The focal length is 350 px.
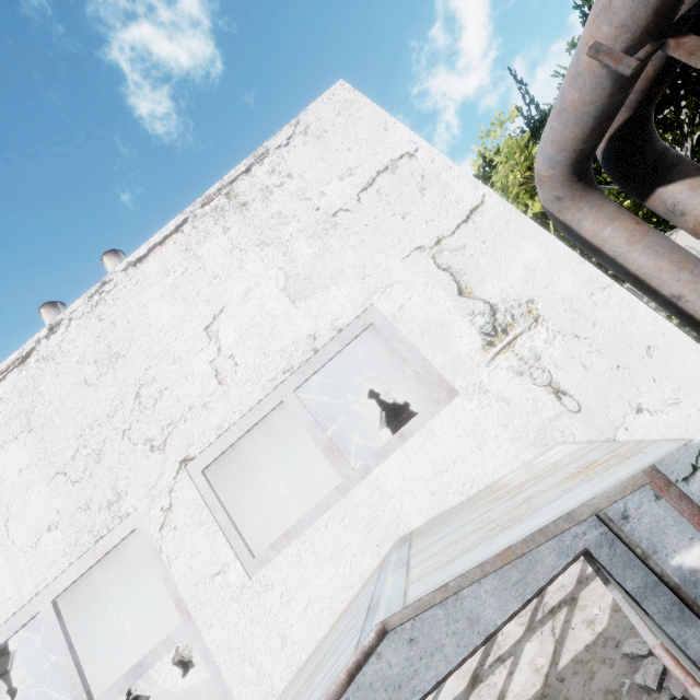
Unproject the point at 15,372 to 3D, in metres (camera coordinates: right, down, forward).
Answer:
(-4.33, 0.29, 4.53)

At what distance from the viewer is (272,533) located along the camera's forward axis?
30.5 feet

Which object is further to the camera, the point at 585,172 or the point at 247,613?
the point at 585,172

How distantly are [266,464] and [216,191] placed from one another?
1113 centimetres

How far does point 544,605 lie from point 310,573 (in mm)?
6056

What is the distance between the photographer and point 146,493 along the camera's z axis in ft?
12.4

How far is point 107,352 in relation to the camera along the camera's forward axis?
4340mm

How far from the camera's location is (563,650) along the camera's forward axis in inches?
215

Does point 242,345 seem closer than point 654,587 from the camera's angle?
No

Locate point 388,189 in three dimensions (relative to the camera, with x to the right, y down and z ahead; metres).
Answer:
(0.46, -1.92, 4.19)

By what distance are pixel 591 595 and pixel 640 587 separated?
4.38 m

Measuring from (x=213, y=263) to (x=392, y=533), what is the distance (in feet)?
12.0

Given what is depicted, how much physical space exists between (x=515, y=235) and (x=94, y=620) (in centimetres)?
1993

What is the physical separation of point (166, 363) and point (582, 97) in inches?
197

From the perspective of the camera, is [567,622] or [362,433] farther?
[362,433]

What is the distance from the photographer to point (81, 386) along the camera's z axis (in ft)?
14.0

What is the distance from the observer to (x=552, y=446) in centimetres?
315

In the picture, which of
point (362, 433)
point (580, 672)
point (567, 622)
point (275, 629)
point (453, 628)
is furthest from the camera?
point (362, 433)

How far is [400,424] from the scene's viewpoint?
21.1 metres

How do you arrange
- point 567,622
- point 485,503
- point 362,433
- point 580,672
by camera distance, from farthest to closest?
point 362,433
point 567,622
point 580,672
point 485,503

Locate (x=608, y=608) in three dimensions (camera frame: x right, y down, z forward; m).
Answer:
(4.05, 4.05, 5.48)

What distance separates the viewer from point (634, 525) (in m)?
2.89

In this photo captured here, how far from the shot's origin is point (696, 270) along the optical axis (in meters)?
3.70
